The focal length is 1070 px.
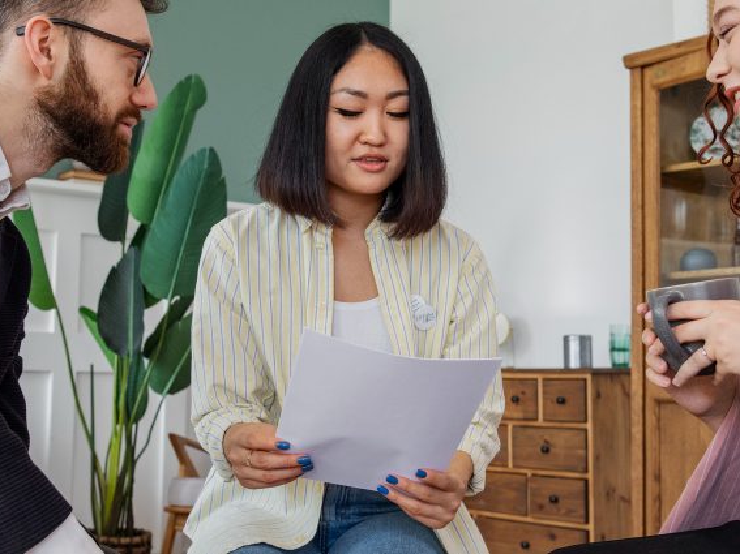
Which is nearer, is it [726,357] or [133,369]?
[726,357]

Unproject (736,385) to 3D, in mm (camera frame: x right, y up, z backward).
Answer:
(433, -128, -1277)

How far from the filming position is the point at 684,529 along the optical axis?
1290mm

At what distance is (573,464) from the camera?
12.6 feet

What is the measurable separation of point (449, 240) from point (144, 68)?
0.59m

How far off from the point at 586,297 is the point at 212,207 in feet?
6.02

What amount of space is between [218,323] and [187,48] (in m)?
3.57

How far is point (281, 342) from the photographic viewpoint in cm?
159

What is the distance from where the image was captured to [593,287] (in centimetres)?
456

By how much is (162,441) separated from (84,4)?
11.3 feet

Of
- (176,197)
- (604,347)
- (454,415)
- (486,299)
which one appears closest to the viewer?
(454,415)

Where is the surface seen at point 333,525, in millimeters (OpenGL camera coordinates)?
(-52, -351, -1512)

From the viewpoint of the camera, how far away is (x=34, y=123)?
1.28 metres

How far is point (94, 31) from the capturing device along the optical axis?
1.32 m

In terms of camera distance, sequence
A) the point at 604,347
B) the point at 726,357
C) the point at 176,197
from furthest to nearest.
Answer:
the point at 604,347, the point at 176,197, the point at 726,357

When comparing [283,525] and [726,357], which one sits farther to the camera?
[283,525]

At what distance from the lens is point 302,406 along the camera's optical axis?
1.30 metres

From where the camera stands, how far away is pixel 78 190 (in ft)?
14.2

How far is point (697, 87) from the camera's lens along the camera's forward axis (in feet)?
11.6

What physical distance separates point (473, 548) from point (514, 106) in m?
3.71

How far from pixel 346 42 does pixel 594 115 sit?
3107 millimetres

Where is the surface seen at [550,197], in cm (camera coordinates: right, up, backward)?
(80, 36, -481)

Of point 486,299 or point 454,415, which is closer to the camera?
point 454,415
